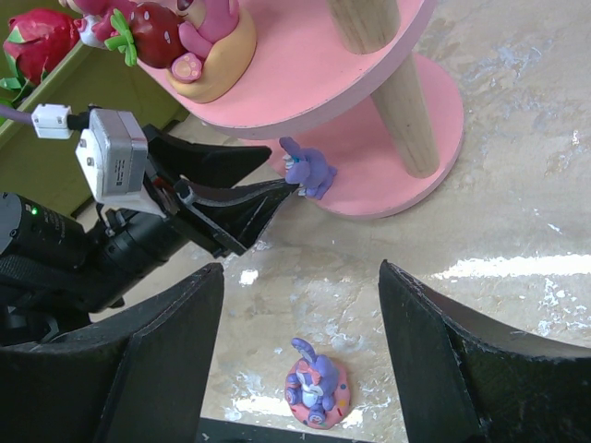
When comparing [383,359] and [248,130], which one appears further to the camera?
[383,359]

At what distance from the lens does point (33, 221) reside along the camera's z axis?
0.748 feet

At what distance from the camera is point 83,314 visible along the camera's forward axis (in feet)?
0.983

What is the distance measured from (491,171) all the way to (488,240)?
0.208ft

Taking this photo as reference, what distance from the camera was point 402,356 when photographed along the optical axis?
115 mm

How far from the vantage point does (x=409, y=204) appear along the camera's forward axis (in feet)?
1.067

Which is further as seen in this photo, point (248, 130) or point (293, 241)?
point (293, 241)

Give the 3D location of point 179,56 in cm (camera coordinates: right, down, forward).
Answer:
(-6.5, -8.9, 18.8)

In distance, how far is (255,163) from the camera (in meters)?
0.363

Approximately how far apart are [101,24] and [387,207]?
0.861 ft

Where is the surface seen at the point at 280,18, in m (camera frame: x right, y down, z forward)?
(-0.013, -0.121, 0.208)

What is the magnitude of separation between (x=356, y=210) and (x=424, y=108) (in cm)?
12.2

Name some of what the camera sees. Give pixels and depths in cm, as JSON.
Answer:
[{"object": "pink disc", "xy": [369, 175], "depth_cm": 34.0}, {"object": "strawberry figurine", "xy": [155, 35], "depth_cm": 17.7}]

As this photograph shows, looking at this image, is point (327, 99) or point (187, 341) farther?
point (327, 99)

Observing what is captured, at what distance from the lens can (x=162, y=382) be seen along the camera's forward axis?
8.5 cm

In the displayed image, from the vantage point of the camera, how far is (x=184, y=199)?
0.813 ft

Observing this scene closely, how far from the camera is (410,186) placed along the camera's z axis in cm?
32.0

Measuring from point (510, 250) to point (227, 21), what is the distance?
10.62 inches
